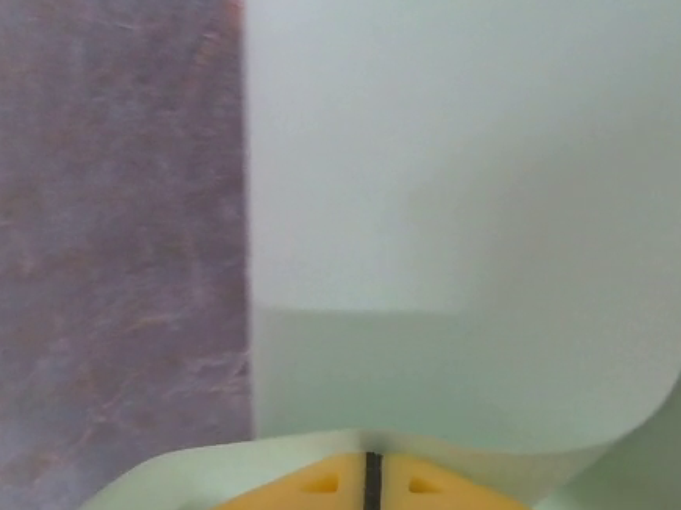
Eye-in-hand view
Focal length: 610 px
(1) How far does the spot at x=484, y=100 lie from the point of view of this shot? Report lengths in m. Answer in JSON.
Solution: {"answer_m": 0.095}
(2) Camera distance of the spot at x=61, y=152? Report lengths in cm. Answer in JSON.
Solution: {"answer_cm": 20.6}
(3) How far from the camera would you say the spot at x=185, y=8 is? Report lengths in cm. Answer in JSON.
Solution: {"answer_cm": 14.8}
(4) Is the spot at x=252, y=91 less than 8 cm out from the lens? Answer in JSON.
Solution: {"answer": false}
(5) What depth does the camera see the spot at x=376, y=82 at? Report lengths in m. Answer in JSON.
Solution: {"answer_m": 0.110}
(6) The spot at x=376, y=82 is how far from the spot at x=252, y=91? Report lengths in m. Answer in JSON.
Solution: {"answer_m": 0.036}
